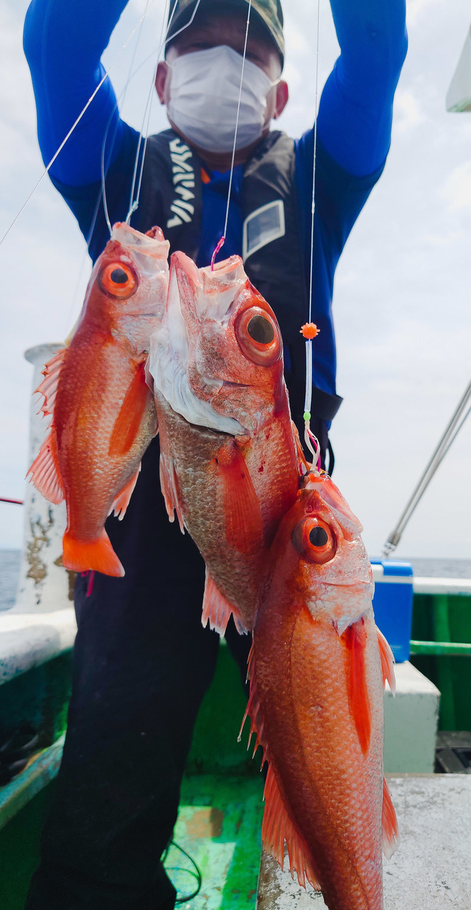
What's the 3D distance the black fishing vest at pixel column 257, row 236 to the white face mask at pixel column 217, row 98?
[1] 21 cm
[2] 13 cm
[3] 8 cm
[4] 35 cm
1
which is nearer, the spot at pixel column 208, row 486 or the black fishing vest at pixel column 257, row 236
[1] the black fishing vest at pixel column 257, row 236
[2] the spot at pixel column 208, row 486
2
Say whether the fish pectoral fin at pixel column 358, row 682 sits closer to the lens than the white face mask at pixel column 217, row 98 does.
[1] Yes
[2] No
1
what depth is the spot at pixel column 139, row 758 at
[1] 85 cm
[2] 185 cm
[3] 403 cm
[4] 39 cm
1
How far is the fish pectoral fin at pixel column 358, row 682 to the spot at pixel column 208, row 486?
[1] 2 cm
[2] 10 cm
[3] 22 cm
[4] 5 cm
3
